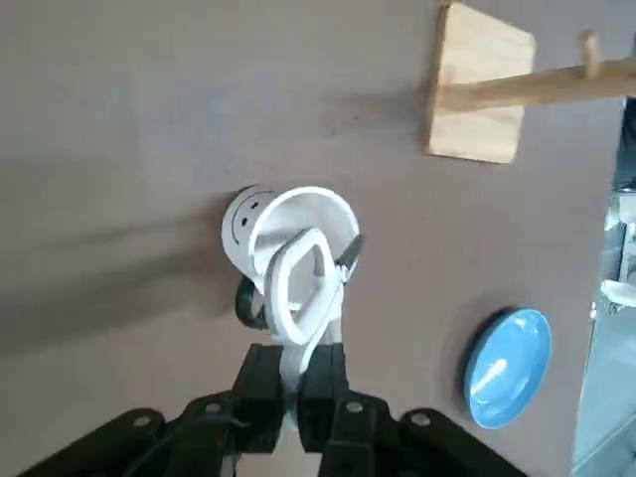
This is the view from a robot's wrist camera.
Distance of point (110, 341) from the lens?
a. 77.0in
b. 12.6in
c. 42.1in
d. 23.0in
b
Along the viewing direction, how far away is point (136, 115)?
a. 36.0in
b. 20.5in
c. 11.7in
c
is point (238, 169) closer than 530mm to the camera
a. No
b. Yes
b
